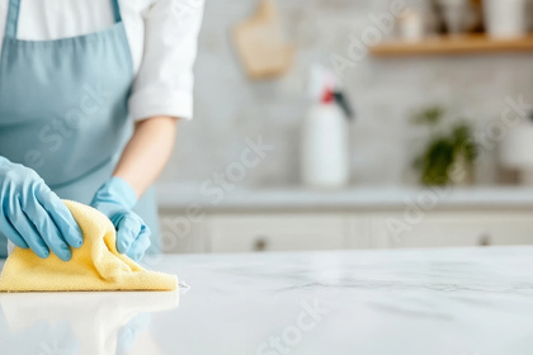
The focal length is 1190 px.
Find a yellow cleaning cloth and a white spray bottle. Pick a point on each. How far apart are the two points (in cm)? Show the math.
Yellow cleaning cloth: pixel (81, 264), depth ≈ 155.2 cm
White spray bottle: pixel (325, 137), depth ≈ 285.4 cm
Offset across the image ≈ 48.4 cm
Depth offset = 285.4 - 155.2 = 130.2 cm
Total distance = √(offset across the image² + depth offset²) = √(48.4² + 130.2²) = 138.9 cm
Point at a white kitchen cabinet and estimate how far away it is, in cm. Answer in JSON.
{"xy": [277, 232], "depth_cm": 255.8}
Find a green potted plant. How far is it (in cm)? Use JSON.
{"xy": [446, 150], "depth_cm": 288.3}
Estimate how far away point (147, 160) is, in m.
1.901
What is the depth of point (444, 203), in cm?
257.5
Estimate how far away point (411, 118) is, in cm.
299.0
